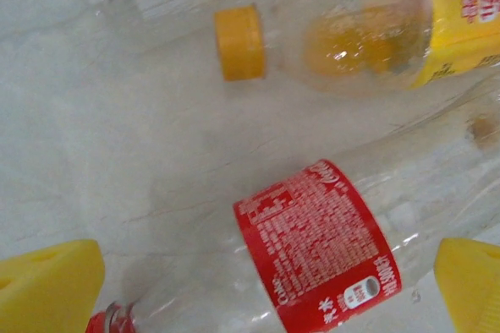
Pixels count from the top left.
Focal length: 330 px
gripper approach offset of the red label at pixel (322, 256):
0.6 inches
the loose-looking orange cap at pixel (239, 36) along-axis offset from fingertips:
2.6 inches
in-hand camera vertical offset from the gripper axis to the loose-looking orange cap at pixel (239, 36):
1.9 inches up
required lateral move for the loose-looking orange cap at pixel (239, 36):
left
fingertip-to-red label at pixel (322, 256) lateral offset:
0.7 inches to the right
